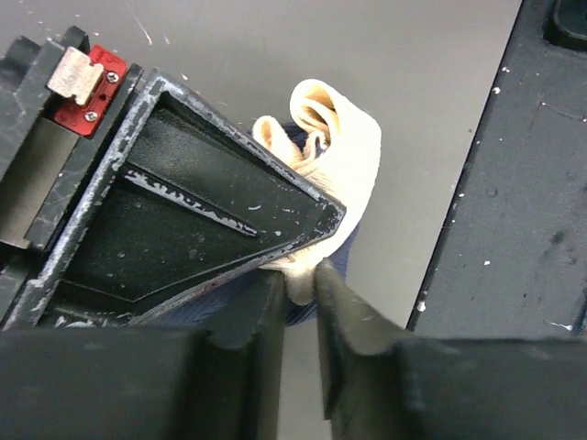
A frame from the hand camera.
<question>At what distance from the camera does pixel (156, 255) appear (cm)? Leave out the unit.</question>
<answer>9.8</answer>
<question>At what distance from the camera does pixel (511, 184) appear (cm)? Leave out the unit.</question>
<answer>15.4</answer>
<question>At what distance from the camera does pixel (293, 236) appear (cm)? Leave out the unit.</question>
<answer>11.8</answer>
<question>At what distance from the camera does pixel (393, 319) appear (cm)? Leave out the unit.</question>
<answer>15.7</answer>
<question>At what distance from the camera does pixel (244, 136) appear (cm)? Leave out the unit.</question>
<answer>9.5</answer>
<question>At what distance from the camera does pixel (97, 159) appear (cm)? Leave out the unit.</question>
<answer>8.2</answer>
